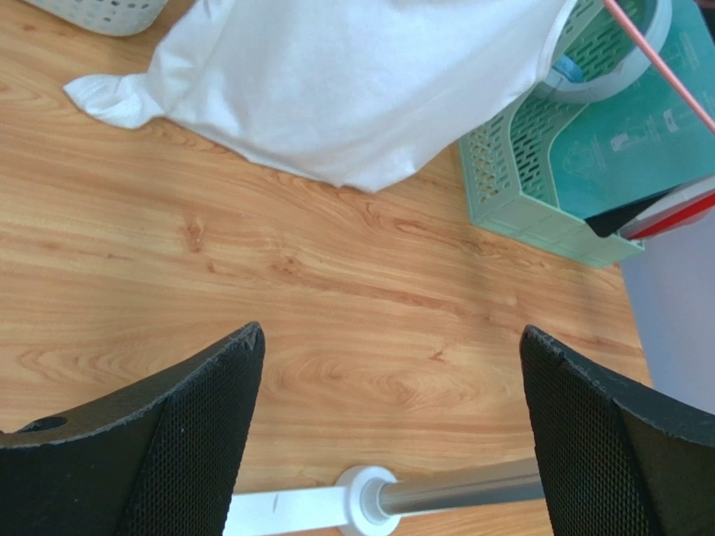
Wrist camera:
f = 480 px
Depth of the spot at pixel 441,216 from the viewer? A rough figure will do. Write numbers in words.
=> six hundred twenty-nine millimetres
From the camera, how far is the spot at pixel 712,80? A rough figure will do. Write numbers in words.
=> five hundred seventy millimetres
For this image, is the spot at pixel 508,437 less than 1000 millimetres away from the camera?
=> yes
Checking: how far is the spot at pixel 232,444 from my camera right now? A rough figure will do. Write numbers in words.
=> one hundred twenty-two millimetres
